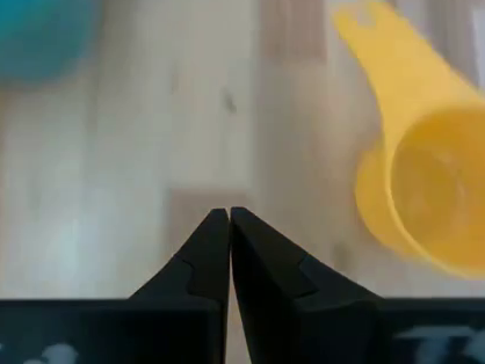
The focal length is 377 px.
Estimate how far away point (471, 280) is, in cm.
19.4
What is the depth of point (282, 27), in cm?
21.4
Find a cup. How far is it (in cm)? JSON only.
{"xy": [451, 207], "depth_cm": 19.6}
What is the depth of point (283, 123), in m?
0.206
